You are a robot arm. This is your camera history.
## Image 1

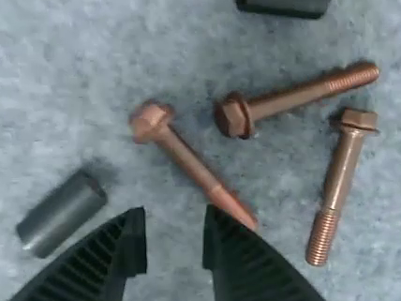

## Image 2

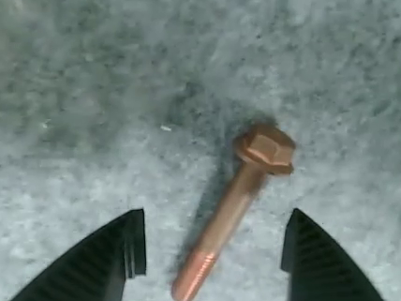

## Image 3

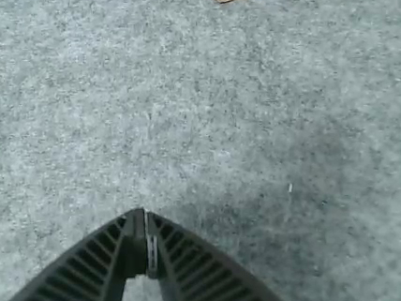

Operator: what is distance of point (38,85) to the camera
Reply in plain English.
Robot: It's roughly 211 mm from the lens.
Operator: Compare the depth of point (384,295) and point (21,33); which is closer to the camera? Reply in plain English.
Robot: Point (384,295) is closer.
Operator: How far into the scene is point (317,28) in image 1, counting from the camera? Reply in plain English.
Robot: Approximately 189 mm.
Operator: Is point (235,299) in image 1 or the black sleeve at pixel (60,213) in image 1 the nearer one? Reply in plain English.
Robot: The nearer one is point (235,299) in image 1.
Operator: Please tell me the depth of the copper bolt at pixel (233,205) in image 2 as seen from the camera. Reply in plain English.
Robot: The depth is 140 mm.
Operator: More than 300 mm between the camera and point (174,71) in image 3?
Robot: no
